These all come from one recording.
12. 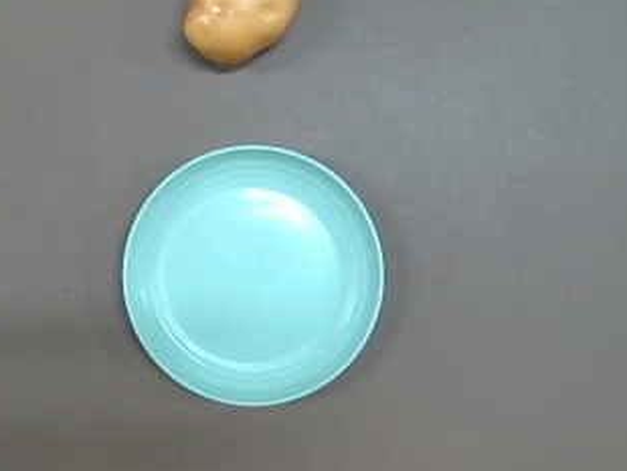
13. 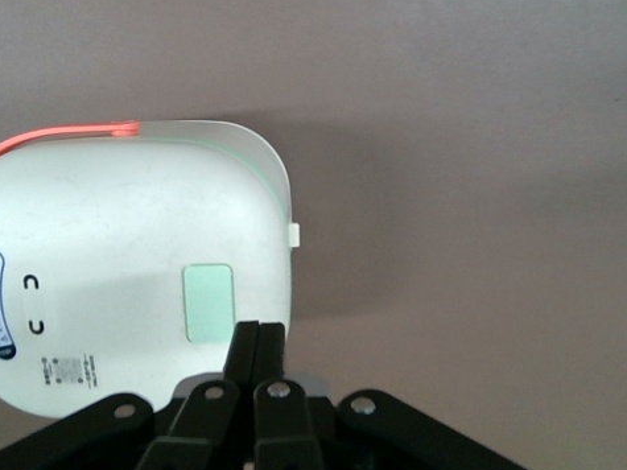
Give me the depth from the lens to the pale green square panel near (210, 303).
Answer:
0.276 metres
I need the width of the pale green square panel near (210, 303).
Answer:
0.026 metres
